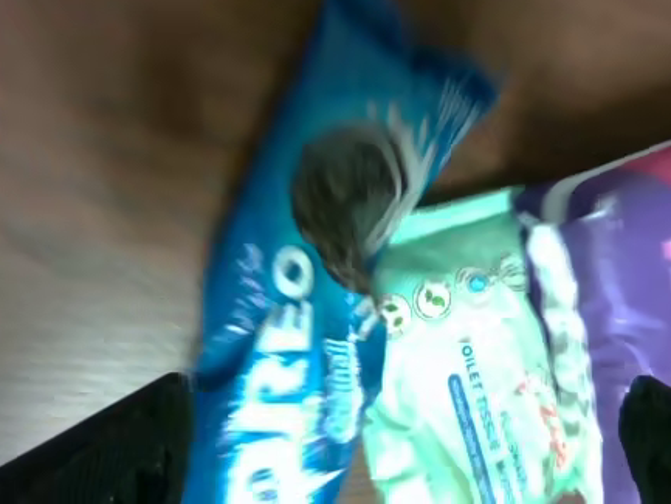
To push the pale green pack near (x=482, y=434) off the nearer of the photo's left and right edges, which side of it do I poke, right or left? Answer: left
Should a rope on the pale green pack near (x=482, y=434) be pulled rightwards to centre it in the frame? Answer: no
